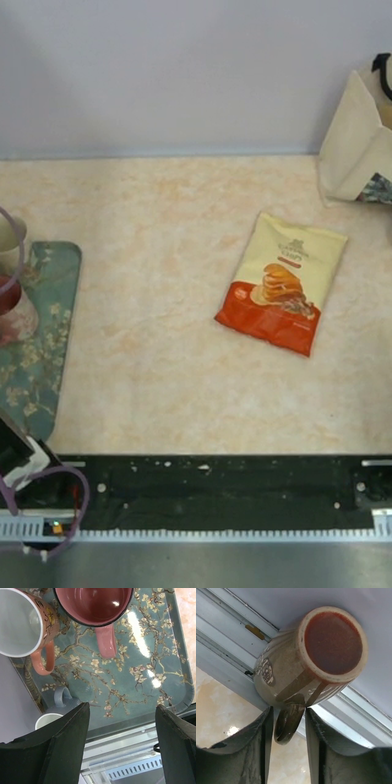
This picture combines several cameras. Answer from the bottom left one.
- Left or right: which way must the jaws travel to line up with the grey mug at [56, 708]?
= left
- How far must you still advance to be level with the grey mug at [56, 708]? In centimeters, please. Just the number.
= 7.5
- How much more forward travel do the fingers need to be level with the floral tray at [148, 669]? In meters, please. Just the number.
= 0.161
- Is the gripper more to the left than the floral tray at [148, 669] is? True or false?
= True.
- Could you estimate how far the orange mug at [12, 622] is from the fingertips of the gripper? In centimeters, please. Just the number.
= 21.4
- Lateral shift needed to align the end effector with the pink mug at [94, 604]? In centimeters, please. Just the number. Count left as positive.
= 4.5
